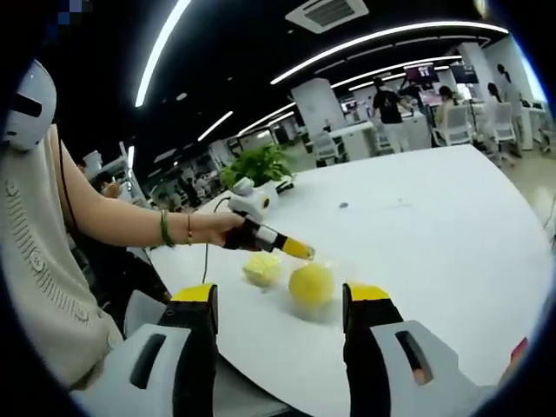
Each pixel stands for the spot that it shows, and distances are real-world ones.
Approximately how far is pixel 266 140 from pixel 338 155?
2.56m

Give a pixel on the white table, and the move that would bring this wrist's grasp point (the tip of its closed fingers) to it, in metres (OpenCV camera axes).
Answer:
(434, 225), offset (0.374, -0.006, 0.205)

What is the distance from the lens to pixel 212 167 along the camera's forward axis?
202.37 inches

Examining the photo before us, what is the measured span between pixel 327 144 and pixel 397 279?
3.43m

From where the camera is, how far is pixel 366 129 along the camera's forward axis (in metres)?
2.76

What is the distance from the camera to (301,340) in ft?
0.84

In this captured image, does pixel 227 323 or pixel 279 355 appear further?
pixel 227 323

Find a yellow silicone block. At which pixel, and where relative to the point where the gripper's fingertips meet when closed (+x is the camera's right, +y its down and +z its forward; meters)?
(311, 282), offset (0.044, 0.077, 0.165)

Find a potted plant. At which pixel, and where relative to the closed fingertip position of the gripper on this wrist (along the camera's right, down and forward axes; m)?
(261, 165), offset (-0.100, -0.249, 0.741)

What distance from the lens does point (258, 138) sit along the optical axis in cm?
508.1

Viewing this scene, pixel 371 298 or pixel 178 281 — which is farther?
pixel 178 281

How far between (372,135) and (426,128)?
1.05 meters

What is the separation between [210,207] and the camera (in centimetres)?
160.0

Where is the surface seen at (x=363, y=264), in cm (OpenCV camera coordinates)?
(18.6, 13.1, 36.2)

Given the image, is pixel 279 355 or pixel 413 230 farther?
pixel 413 230

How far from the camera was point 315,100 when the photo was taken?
15.471ft

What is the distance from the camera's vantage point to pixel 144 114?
2558mm

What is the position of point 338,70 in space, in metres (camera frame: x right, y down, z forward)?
(1.809, -4.145, 4.315)

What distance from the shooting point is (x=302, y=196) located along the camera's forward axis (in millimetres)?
916

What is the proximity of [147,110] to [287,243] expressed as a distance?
389.9 centimetres
